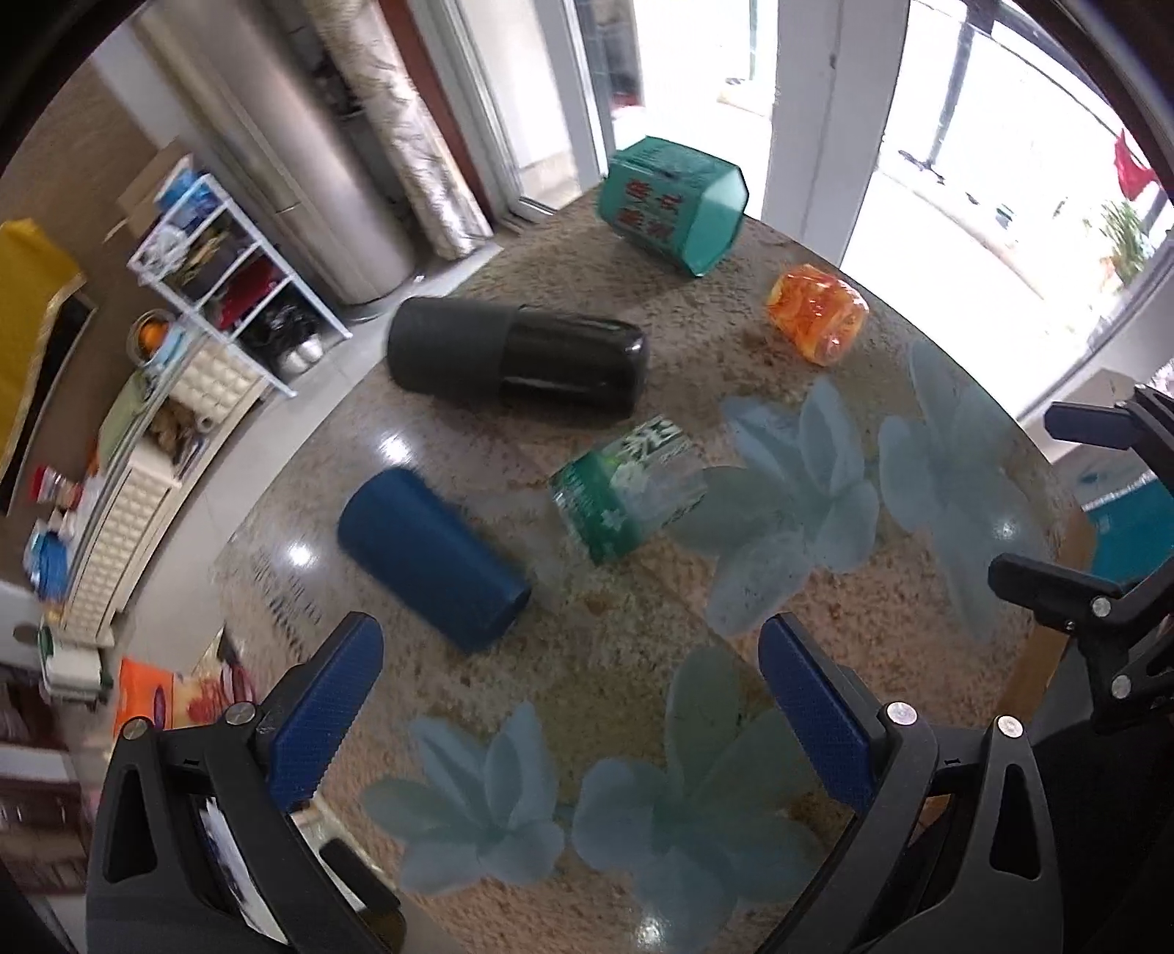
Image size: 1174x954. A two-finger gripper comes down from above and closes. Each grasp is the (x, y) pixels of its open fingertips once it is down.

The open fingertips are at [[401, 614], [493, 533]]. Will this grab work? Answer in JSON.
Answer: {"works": true}

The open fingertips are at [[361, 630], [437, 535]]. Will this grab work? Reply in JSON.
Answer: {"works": false, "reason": "finger_hits_object"}

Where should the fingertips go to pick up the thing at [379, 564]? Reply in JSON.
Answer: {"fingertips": [[398, 614], [478, 511]]}

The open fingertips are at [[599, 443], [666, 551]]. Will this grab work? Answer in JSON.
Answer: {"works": true}

